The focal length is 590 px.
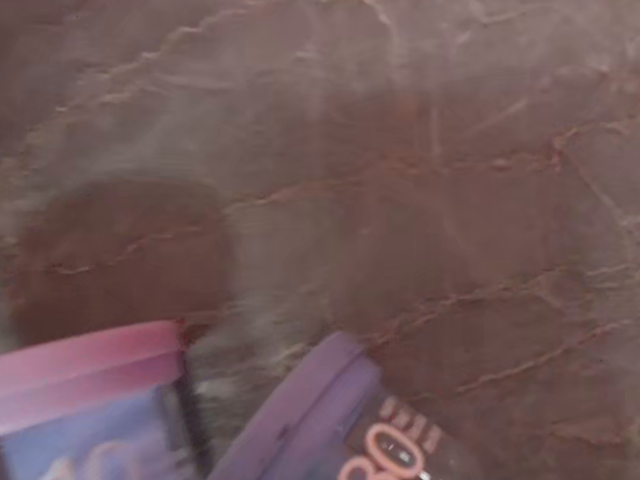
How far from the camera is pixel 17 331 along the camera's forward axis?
5.77 inches

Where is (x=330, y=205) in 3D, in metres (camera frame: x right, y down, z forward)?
(0.003, -0.006, 0.130)

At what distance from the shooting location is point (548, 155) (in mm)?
118

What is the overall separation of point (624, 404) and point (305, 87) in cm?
9.2

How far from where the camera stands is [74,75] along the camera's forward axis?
0.481ft

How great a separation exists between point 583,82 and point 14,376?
111 mm

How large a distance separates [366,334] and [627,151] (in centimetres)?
6.6

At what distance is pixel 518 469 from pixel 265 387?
0.056 metres

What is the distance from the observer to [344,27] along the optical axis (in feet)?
0.432

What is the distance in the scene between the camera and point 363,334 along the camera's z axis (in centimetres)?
12.6

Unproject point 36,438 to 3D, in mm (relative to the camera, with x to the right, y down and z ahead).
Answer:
(-40, 29, 102)

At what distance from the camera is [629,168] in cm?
11.3

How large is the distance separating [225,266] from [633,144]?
0.089m

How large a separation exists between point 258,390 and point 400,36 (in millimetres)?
76

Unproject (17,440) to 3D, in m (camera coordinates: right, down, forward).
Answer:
(-0.043, 0.029, 0.102)

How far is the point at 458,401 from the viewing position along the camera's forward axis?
120mm

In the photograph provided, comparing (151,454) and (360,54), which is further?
(360,54)

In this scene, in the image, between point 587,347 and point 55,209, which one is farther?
point 55,209

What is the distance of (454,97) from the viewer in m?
0.125

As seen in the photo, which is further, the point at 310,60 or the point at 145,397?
the point at 310,60

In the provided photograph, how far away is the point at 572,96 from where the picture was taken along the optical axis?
11.8cm
